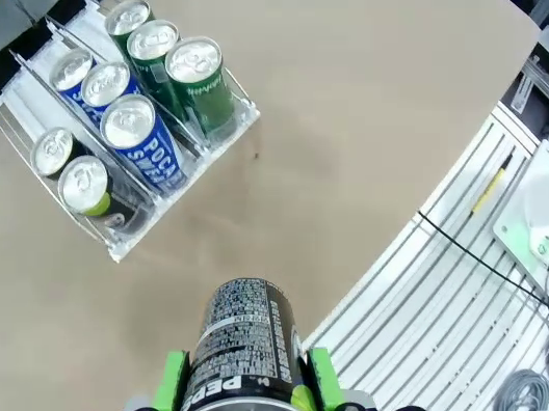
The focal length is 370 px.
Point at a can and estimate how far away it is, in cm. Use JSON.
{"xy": [134, 130], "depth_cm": 30.0}
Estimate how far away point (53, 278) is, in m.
0.436
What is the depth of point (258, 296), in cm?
17.1
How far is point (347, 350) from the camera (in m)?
0.521
